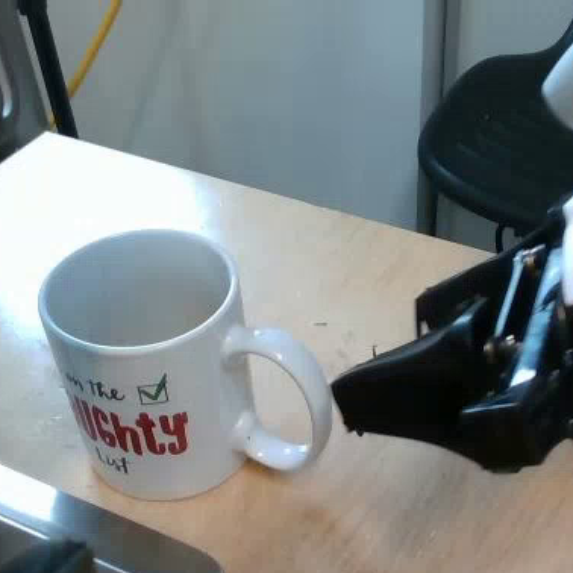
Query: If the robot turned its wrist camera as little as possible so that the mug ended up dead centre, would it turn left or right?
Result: Left
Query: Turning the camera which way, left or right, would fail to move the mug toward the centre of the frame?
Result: Right
